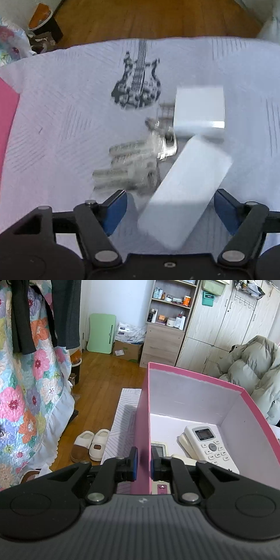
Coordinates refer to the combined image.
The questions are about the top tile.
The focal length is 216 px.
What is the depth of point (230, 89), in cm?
19.0
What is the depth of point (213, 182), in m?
0.14
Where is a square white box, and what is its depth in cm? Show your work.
Pixel: (200, 110)
Opposite edges: (173, 112), (224, 112)
Apparent size = 224 - 173 = 51 px
Actual size ≈ 4.0 cm
Depth = focal length * actual size / apparent size = 216 * 4.0 / 51 = 16.9 cm
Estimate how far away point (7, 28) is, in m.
0.74
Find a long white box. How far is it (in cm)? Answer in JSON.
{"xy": [187, 191], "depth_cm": 13.8}
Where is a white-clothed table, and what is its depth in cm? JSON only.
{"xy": [273, 107], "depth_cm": 17.9}
